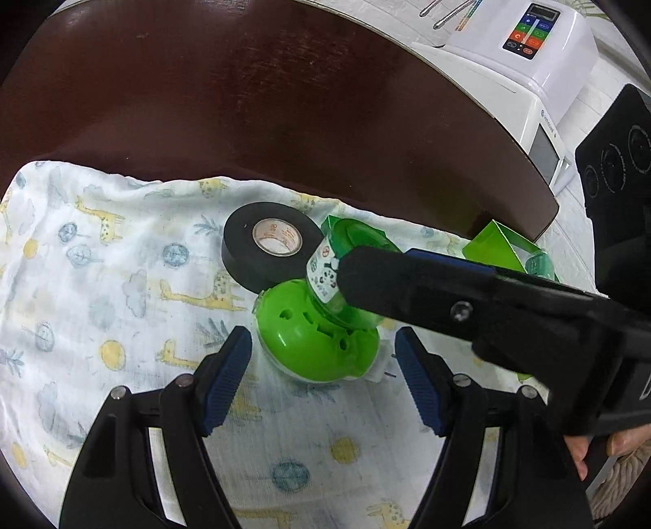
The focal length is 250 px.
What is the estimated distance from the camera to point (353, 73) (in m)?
0.128

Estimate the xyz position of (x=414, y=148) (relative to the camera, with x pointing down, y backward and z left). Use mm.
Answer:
(-100, -186, -75)

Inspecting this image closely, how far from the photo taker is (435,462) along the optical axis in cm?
12.1

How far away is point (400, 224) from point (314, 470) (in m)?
0.228

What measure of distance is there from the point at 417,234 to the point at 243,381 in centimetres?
22.6

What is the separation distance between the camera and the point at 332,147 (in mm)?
172

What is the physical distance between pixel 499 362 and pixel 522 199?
358mm

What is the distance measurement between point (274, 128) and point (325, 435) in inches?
7.66

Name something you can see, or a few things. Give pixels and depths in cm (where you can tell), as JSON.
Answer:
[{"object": "green bin", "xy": [492, 248], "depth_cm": 27.4}, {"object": "tape roll", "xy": [269, 248], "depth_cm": 15.9}, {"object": "white appliance", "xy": [529, 61]}, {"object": "bottle", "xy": [326, 277], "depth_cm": 9.4}]

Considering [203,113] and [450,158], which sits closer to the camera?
[203,113]

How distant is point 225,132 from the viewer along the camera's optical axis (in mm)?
142

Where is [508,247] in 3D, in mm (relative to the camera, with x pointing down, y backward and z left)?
(-23, -251, -229)

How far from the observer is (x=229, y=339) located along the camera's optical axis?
0.097 meters

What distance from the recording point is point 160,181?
152mm

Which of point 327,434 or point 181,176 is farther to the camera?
point 181,176

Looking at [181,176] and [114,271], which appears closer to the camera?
[114,271]

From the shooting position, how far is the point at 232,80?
0.115 m

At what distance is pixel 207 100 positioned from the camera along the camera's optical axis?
12.0cm
